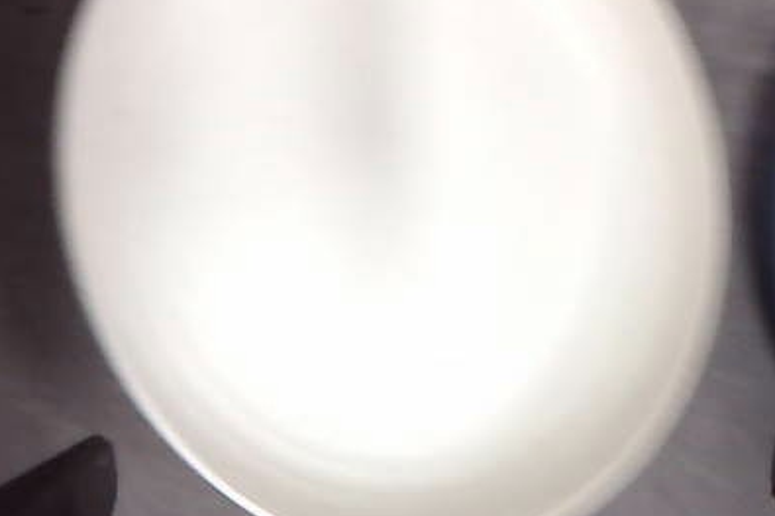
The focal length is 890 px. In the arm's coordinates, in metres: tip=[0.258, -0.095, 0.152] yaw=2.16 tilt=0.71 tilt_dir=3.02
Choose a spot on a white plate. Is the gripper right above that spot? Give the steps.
White plate: pixel (391, 191)
Going straight down, the gripper lands at: (224, 426)
Offset right in the picture ≈ 0.051 m
Offset up in the picture ≈ 0.068 m
Picture right, in the arm's axes = (cos(yaw), sin(yaw)) = (cos(2.16), sin(2.16)) = (-0.556, 0.831)
Picture up, in the arm's axes = (-sin(yaw), cos(yaw)) = (-0.831, -0.556)
Move = offset right × picture right + offset up × picture up = 0.051 × (-0.556, 0.831) + 0.068 × (-0.831, -0.556) = (-0.085, 0.005) m
New position = tip + move = (0.258, -0.095) + (-0.085, 0.005) = (0.173, -0.090) m
Length of the move = √((-0.085)² + 0.005²) = 0.085 m
Lined up (within 0.02 m)? 0.085 ≥ 0.02, so no
